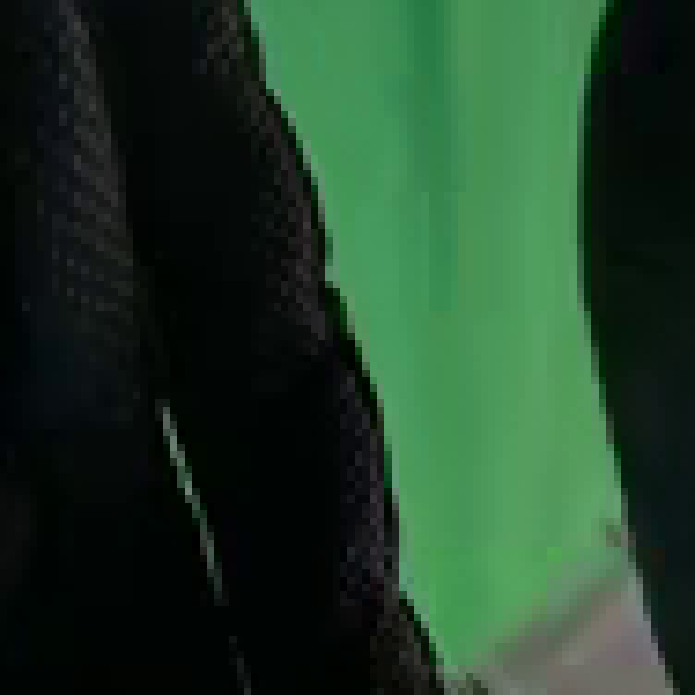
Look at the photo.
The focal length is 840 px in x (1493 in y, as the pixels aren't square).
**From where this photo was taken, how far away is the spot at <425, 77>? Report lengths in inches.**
43.3 in from the camera.

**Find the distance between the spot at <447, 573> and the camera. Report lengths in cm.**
It's about 129.2 cm away.

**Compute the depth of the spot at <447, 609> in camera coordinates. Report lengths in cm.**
About 130.6 cm from the camera.

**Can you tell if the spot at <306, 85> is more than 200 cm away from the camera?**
No

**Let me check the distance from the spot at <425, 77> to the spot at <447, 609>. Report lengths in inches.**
roughly 18.4 in

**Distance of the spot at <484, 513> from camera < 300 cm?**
Yes

